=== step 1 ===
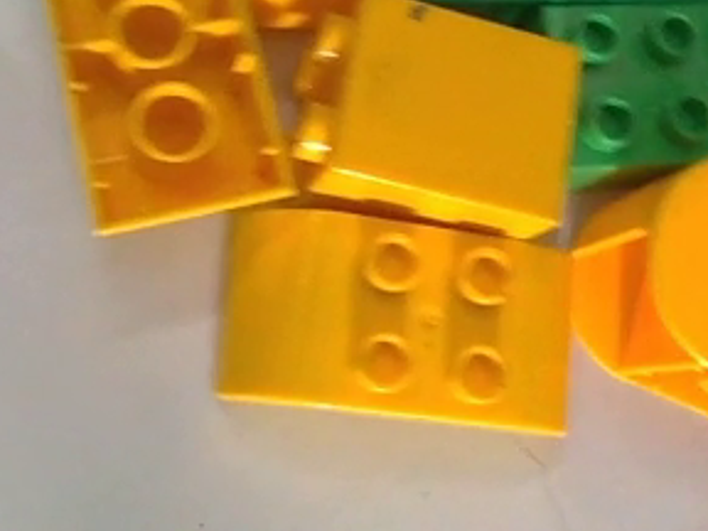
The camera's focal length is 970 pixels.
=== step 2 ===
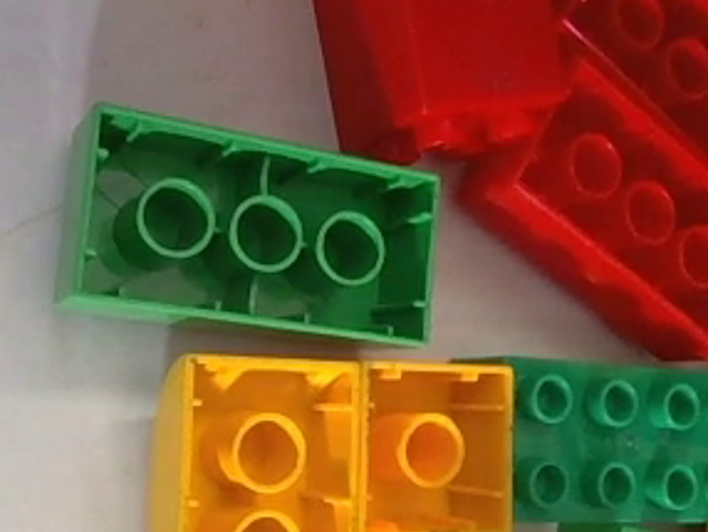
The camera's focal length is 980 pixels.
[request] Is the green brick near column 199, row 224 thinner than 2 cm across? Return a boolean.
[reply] false
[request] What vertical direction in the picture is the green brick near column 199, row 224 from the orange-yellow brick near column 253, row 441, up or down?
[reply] up
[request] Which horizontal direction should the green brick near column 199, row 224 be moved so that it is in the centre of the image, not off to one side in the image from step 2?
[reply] right
